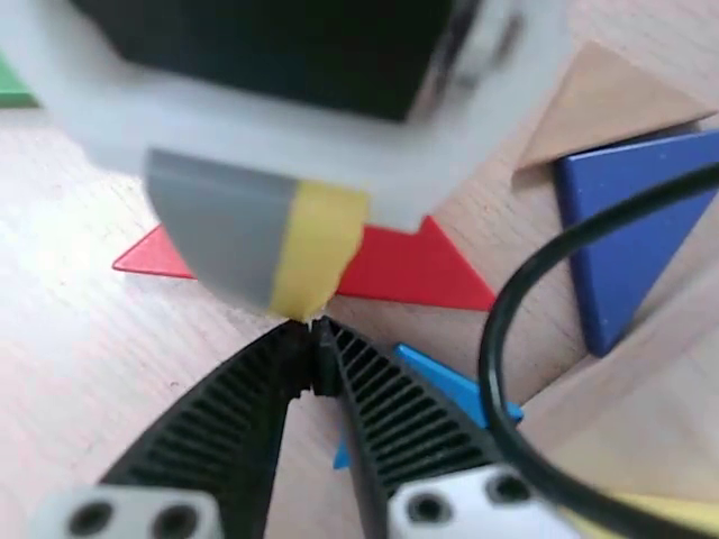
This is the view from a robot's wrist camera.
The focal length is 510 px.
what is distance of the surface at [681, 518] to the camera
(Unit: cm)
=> 12.5 centimetres.
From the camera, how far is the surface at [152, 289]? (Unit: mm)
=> 136 millimetres.
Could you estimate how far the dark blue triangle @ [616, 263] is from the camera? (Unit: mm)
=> 125 millimetres.
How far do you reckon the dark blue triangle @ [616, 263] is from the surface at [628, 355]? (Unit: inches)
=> 0.9 inches.
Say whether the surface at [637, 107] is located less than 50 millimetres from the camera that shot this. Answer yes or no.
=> No.
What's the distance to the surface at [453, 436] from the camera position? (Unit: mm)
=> 89 millimetres.
